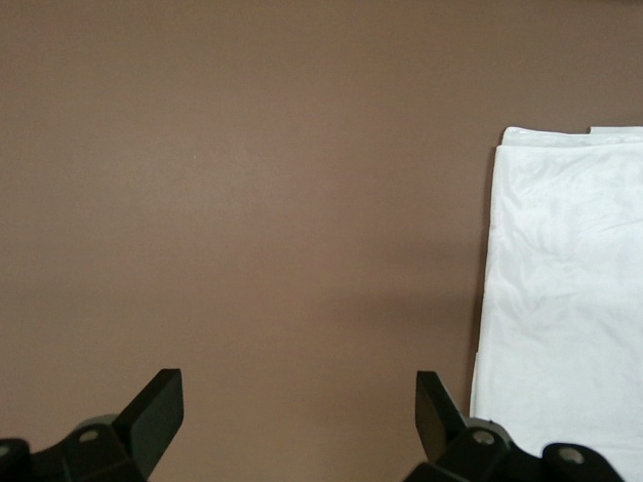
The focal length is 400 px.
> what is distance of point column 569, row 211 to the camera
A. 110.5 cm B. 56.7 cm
B
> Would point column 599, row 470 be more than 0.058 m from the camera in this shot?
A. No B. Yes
B
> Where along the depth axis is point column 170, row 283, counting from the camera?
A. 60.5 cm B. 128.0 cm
A
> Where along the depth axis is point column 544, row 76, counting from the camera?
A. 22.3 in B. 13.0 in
A
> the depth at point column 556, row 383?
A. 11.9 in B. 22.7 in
B
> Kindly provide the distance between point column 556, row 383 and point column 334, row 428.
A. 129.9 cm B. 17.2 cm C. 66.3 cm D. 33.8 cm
D
